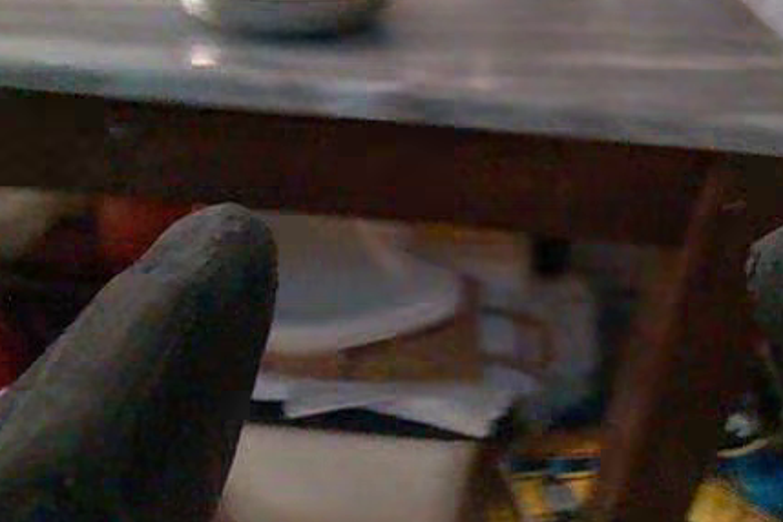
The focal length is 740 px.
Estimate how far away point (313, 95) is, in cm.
35.2
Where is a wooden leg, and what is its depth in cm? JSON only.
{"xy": [679, 380], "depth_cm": 44.4}
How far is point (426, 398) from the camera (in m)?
0.786
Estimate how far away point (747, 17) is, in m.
0.513
